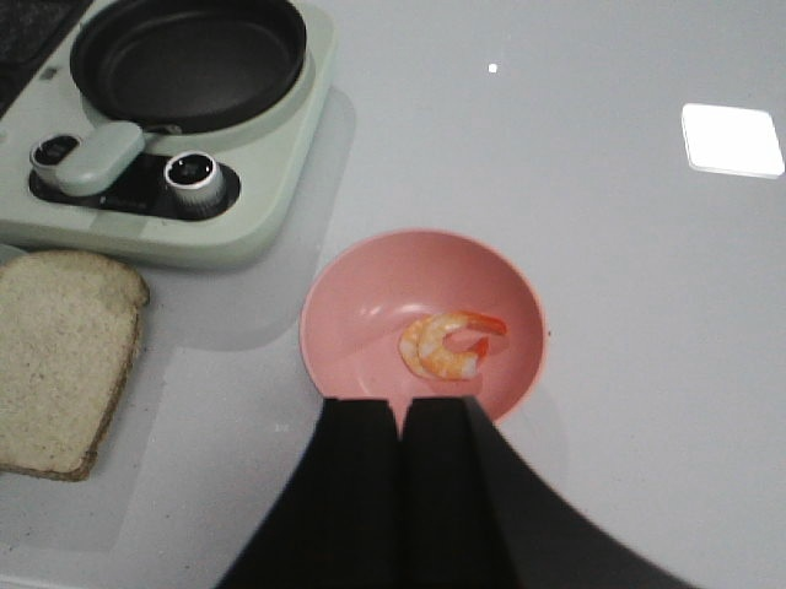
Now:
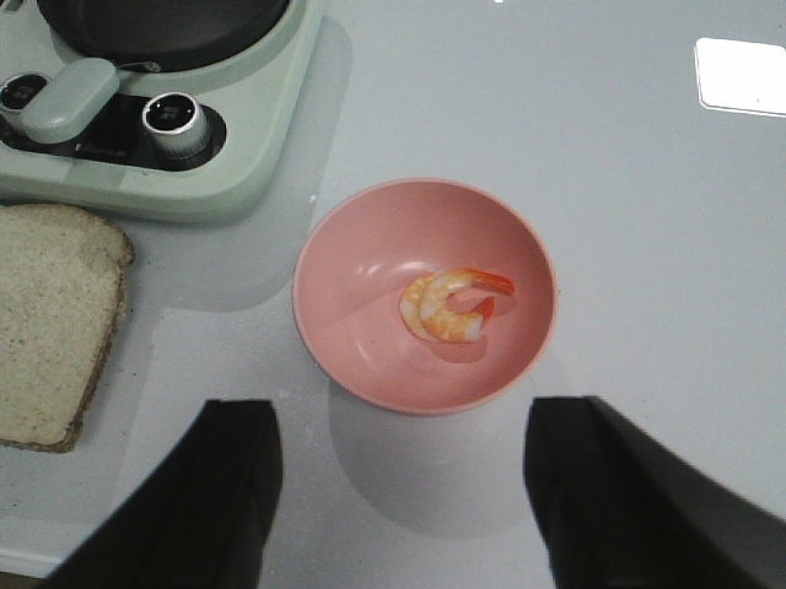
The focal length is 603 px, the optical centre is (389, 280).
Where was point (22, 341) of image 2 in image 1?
[42, 376]
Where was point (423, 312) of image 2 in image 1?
[421, 351]
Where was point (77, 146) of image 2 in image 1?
[102, 199]
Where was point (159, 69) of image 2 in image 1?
[180, 131]
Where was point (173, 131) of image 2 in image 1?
[192, 186]
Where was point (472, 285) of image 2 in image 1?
[467, 326]
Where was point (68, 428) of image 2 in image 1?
[84, 457]
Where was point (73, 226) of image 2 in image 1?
[93, 270]
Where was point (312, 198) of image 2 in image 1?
[317, 246]
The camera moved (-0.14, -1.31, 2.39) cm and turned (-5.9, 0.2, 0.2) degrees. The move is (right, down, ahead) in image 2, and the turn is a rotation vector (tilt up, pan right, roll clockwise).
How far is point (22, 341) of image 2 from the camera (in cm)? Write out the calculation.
Match in image 1: (42, 376)
Lens distortion: small
Corrected for the turn = (42, 376) rotated by (5.9, -0.2, -0.2) degrees = (43, 314)
Disparity in y = 314 - 341 = -27 px
Pixels from centre = 314 - 280 = 34 px
Depth = (focal length * move down - pixels from centre * move ahead) / disparity = (603 * (-1.31) - 34 * 2.39) / (-27) = (-789.93 - 81.26) / (-27) = -871.19 / (-27) = 32.3 cm
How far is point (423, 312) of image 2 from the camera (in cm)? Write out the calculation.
Match in image 1: (421, 351)
Lens distortion: small
Corrected for the turn = (421, 351) rotated by (5.9, -0.2, -0.2) degrees = (419, 288)
Disparity in y = 288 - 312 = -24 px
Pixels from centre = 288 - 280 = 8 px
Depth = (focal length * move down - pixels from centre * move ahead) / disparity = (603 * (-1.31) - 8 * 2.39) / (-24) = (-789.93 - 19.12) / (-24) = -809.05 / (-24) = 33.7 cm
